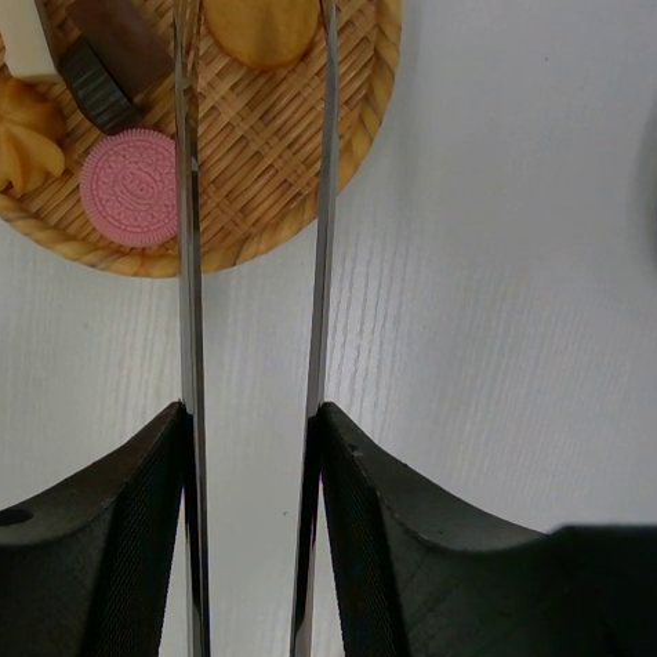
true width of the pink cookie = 3.5 cm.
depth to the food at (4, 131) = 18.7 cm.
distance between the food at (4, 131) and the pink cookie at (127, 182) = 4.4 cm.
